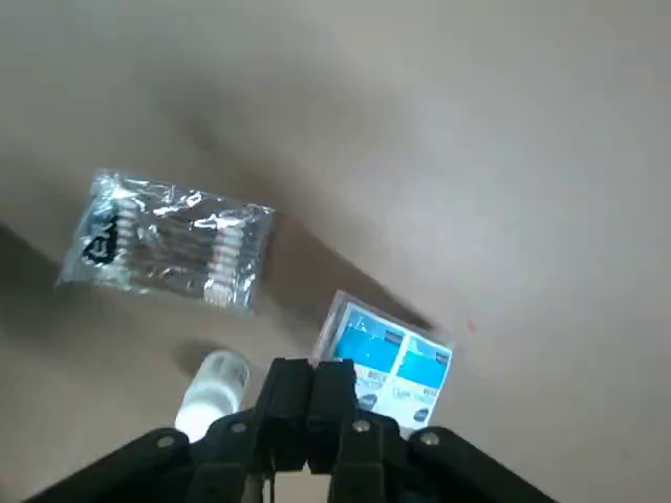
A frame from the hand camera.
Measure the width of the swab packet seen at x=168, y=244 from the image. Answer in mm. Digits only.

69

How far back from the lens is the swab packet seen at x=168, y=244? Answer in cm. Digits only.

25

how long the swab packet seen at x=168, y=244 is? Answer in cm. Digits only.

11

